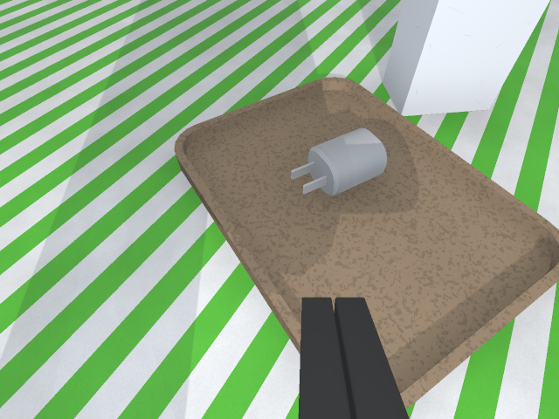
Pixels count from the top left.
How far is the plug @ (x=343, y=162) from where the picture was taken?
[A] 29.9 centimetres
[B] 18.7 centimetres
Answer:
[B] 18.7 centimetres
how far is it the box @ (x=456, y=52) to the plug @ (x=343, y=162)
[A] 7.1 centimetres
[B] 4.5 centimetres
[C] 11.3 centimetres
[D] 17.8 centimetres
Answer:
[C] 11.3 centimetres
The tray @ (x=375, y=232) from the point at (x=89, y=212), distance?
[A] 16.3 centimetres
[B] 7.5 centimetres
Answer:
[A] 16.3 centimetres
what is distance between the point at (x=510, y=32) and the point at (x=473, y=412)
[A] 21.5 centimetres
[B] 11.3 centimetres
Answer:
[A] 21.5 centimetres
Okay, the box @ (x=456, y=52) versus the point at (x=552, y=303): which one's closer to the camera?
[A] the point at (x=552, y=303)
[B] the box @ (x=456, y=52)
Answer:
[A] the point at (x=552, y=303)
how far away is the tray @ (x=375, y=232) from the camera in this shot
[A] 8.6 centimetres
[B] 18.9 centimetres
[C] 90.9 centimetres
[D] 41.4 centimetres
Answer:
[B] 18.9 centimetres
